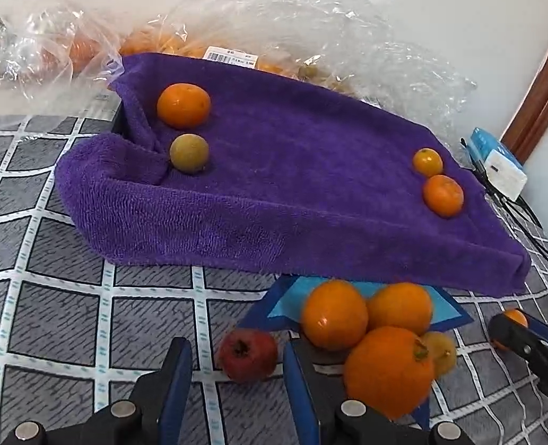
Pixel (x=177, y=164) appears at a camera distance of 18.7 centimeters.
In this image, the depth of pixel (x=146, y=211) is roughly 12.5 centimeters.
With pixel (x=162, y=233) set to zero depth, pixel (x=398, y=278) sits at 5.6 centimeters.
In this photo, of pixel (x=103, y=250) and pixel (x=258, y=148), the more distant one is pixel (x=258, y=148).
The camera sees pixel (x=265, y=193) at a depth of 20.4 centimeters.
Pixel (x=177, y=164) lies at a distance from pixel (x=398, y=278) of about 15.0 centimeters.
